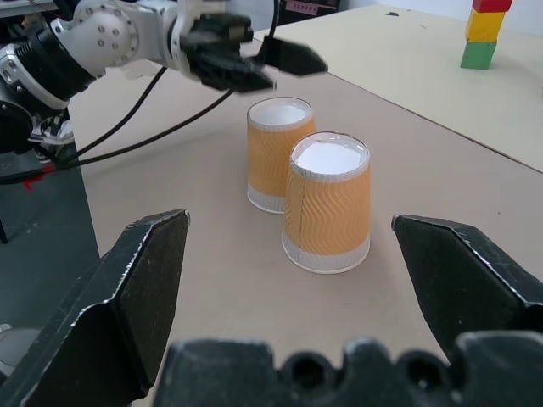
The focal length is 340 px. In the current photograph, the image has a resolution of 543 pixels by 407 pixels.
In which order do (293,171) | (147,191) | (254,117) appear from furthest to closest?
1. (147,191)
2. (254,117)
3. (293,171)

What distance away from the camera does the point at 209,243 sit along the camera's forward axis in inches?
11.09

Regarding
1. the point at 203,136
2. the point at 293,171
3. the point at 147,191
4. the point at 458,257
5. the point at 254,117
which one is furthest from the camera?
the point at 203,136

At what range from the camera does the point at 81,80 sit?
31.2 cm

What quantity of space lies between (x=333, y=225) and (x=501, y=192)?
0.185m

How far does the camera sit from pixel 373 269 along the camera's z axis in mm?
249

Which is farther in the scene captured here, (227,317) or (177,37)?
(177,37)

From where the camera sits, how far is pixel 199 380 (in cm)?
4.6

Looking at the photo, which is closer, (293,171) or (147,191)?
(293,171)

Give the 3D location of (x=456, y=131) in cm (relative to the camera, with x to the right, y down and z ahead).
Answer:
(21.8, -8.2, 38.2)

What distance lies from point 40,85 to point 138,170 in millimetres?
117

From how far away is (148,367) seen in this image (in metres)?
0.067

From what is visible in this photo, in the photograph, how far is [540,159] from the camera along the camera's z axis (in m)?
0.330

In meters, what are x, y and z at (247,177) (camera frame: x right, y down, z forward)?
(-0.020, -0.025, 0.346)

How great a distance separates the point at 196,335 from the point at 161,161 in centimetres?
21.9

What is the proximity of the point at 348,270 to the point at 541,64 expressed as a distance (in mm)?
497

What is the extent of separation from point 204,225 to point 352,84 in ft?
1.119

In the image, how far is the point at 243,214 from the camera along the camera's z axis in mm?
305

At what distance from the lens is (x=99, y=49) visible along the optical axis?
29.6cm

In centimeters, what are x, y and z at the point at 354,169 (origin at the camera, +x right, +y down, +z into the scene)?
(5.5, -2.1, 21.0)

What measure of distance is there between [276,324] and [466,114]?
1.165ft

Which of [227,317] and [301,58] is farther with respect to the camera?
[301,58]

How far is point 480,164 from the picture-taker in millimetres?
332
